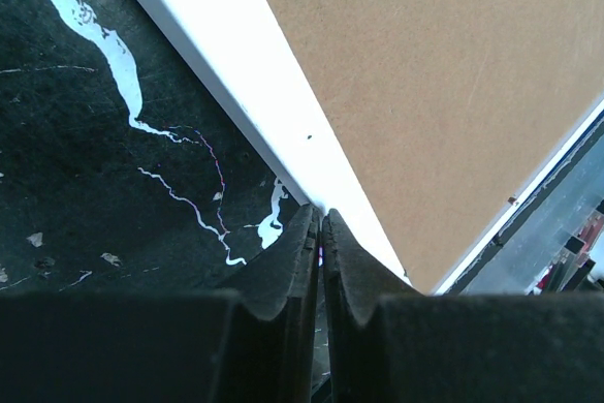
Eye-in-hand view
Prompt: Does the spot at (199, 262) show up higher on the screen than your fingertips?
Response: No.

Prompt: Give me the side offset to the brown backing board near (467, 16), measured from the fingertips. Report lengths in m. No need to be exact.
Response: About 0.05m to the right.

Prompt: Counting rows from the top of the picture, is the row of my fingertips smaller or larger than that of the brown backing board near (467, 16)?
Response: The row number is larger for the fingertips.

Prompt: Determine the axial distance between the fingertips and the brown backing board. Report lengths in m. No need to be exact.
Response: 0.07m.

